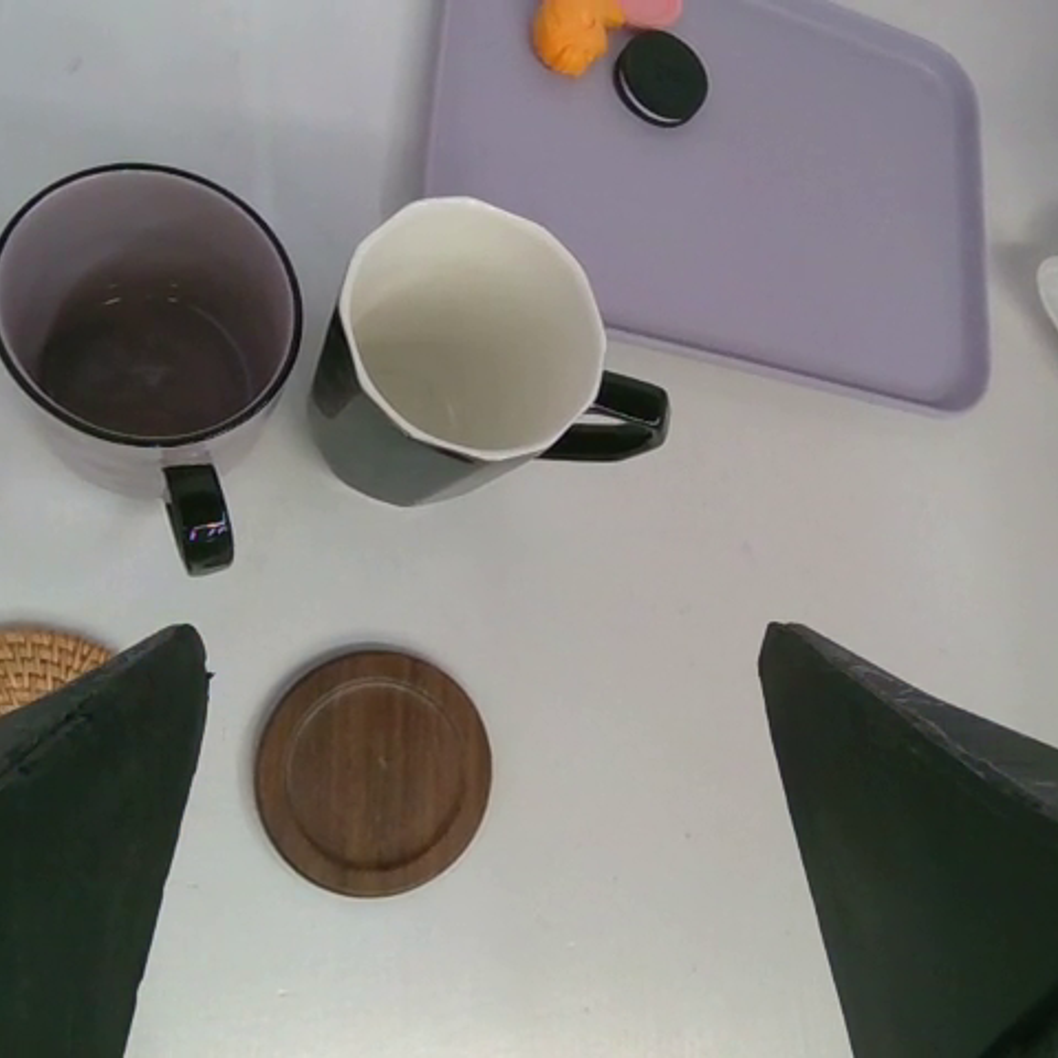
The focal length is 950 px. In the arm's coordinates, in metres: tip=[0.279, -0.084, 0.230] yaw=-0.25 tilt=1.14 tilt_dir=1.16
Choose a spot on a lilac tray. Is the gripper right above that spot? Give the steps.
Lilac tray: at (772, 225)
Spot straight below the gripper: (296, 711)
Offset right in the image ≈ 0.224 m
Offset up in the image ≈ 0.240 m
Image right, in the arm's axes = (cos(yaw), sin(yaw)) = (cos(-0.25), sin(-0.25)) = (0.969, -0.247)
Image up, in the arm's axes = (-sin(yaw), cos(yaw)) = (0.247, 0.969)
Move = offset right * image right + offset up * image up = 0.224 * (0.969, -0.247) + 0.240 * (0.247, 0.969) = (0.276, 0.177) m
Target = tip + move = (0.279, -0.084) + (0.276, 0.177) = (0.555, 0.093) m
Length of the move = sqrt(0.276^2 + 0.177^2) = 0.328 m
Lined up (within 0.02 m)? 0.328 >= 0.02, so no
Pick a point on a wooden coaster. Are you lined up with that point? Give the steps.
Wooden coaster: at (375, 739)
Spot straight below the gripper: (296, 711)
Offset right in the image ≈ 0.029 m
Offset up in the image ≈ -0.010 m
Image right, in the arm's axes = (cos(yaw), sin(yaw)) = (cos(-0.25), sin(-0.25)) = (0.969, -0.247)
Image up, in the arm's axes = (-sin(yaw), cos(yaw)) = (0.247, 0.969)
Move = offset right * image right + offset up * image up = 0.029 * (0.969, -0.247) + (-0.010) * (0.247, 0.969) = (0.026, -0.017) m
Target = tip + move = (0.279, -0.084) + (0.026, -0.017) = (0.305, -0.101) m
Length of the move = sqrt(0.026^2 + (-0.017)^2) = 0.031 m
Lined up (within 0.02 m)? 0.031 >= 0.02, so no
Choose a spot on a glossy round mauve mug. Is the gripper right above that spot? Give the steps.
Glossy round mauve mug: at (142, 296)
Spot straight below the gripper: (296, 711)
Offset right in the image ≈ -0.065 m
Offset up in the image ≈ 0.150 m
Image right, in the arm's axes = (cos(yaw), sin(yaw)) = (cos(-0.25), sin(-0.25)) = (0.969, -0.247)
Image up, in the arm's axes = (-sin(yaw), cos(yaw)) = (0.247, 0.969)
Move = offset right * image right + offset up * image up = -0.065 * (0.969, -0.247) + 0.150 * (0.247, 0.969) = (-0.026, 0.161) m
Target = tip + move = (0.279, -0.084) + (-0.026, 0.161) = (0.253, 0.077) m
Length of the move = sqrt((-0.026)^2 + 0.161^2) = 0.163 m
Lined up (within 0.02 m)? 0.163 >= 0.02, so no
